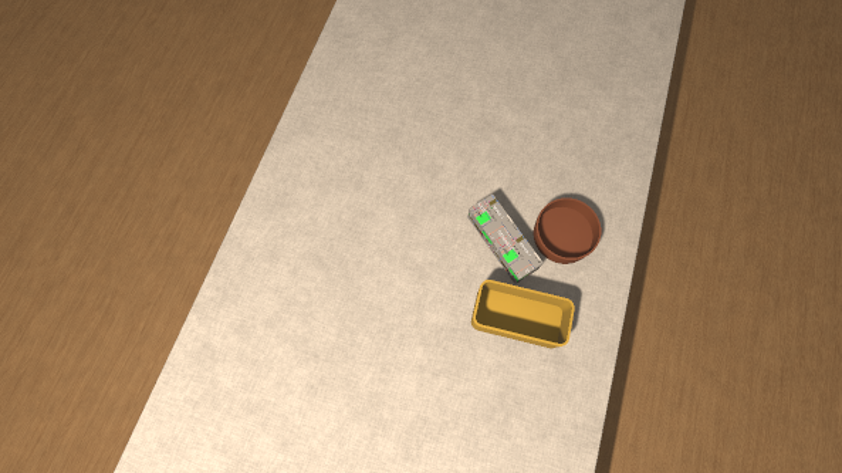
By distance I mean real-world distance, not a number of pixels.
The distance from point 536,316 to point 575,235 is 19.8 cm.
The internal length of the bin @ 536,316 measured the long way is 17.6 cm.
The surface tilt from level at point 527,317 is 0 deg.
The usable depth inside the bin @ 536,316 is 7.4 cm.
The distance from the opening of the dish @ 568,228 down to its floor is 3.9 cm.
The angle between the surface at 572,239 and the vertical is 90 deg.
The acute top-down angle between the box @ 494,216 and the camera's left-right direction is 58 deg.
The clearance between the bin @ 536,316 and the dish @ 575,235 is 8.4 cm.
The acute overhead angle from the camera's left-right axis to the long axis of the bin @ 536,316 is 15 deg.
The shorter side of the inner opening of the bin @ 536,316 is 8.3 cm.
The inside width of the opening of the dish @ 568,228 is 12.8 cm.
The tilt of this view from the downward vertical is 17 deg.
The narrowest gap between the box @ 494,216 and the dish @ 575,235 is 2.4 cm.
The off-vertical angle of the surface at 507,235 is 90 deg.
